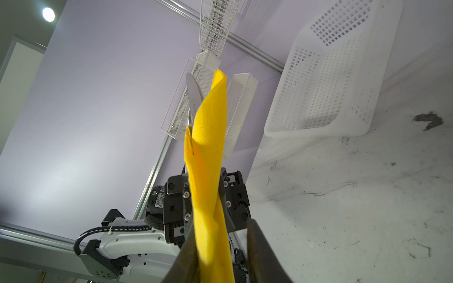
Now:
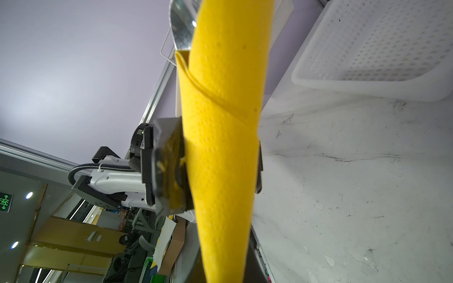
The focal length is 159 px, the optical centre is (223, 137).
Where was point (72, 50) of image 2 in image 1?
[90, 138]
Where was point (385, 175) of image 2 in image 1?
[350, 201]
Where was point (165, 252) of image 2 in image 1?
out of view
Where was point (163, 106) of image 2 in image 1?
[164, 172]
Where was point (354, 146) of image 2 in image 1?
[325, 180]
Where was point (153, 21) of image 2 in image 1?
[155, 107]
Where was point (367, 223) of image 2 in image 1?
[349, 251]
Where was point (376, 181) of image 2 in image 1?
[346, 208]
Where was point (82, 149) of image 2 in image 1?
[87, 225]
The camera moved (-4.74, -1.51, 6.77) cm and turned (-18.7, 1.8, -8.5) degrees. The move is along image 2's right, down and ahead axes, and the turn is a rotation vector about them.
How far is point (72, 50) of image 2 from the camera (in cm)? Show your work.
Same point in image 1: (90, 138)
Lens distortion: small, but non-square pixels can throw off triangulation
Depth ≈ 51.0 cm
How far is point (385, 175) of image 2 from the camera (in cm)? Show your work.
Same point in image 1: (350, 201)
Lens distortion: small
Corrected for the turn = (350, 201) rotated by (18.7, -1.8, 8.5) degrees = (326, 161)
Disparity in x = 326 - 385 = -59 px
Pixels from centre = 326 - 223 = 103 px
Depth = (focal length · move right - pixels from centre · move ahead) / disparity = (159 · (-4.74) - 103 · 6.77) / (-59) = (-753.66 - 697.31) / (-59) = -1450.97 / (-59) = 24.6 cm
